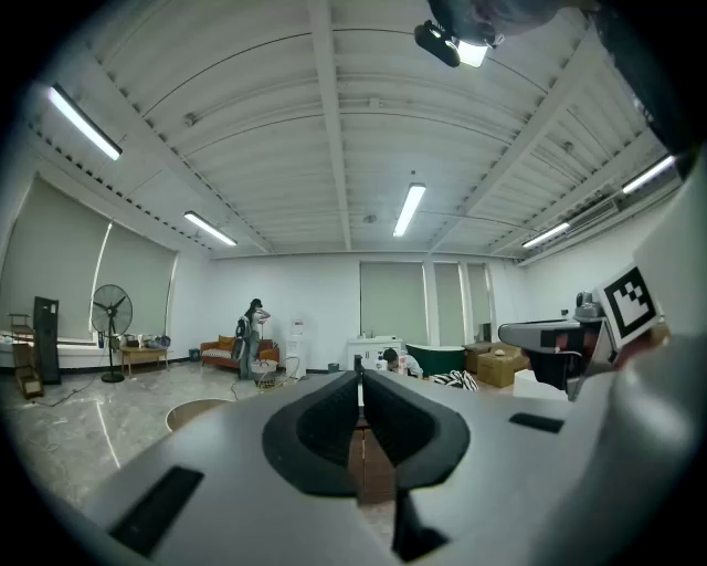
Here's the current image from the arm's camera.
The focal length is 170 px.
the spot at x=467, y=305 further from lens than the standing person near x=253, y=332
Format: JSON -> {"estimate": true}
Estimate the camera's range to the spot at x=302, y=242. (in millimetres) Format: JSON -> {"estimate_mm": 3602}
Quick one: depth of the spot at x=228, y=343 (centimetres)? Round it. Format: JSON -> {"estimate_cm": 306}
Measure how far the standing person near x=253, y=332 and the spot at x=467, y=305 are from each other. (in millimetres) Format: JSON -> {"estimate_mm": 4601}
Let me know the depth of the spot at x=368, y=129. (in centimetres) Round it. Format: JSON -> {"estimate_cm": 121}
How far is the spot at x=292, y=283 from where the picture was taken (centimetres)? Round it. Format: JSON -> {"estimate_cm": 359}
